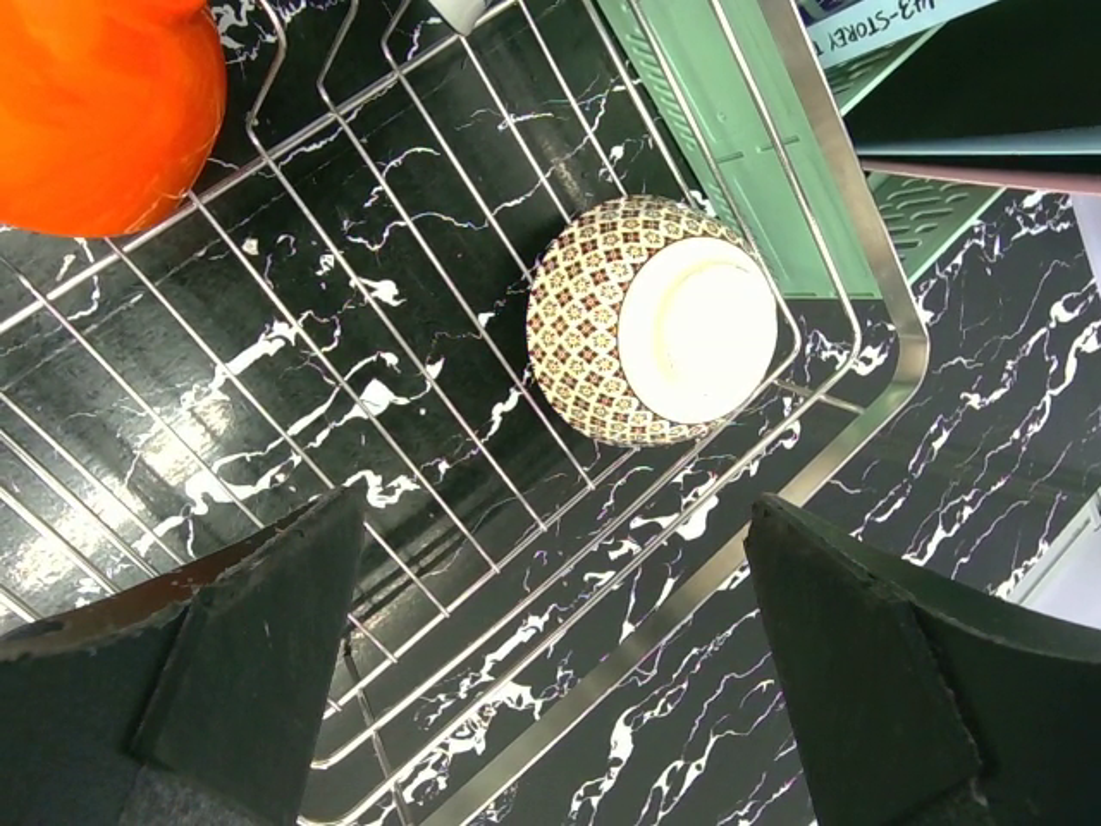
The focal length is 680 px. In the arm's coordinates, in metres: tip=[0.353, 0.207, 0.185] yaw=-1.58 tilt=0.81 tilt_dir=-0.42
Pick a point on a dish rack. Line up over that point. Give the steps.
Dish rack: pixel (453, 632)
Going straight down, the gripper lands at: (404, 414)
Error right in the picture ≈ 0.021 m
Error up in the picture ≈ -0.111 m
Picture right, in the arm's axes = (cos(yaw), sin(yaw)) = (cos(-1.58), sin(-1.58)) = (-0.009, -1.000)
Picture up, in the arm's axes = (-sin(yaw), cos(yaw)) = (1.000, -0.009)
Move = error right × picture right + error up × picture up = 0.021 × (-0.009, -1.000) + (-0.111) × (1.000, -0.009) = (-0.111, -0.020) m
Target = tip + move = (0.353, 0.207) + (-0.111, -0.020) = (0.242, 0.187) m
Length of the move = √((-0.111)² + (-0.020)²) = 0.113 m
Lined up already (within 0.02 m)? 0.113 ≥ 0.02, so no
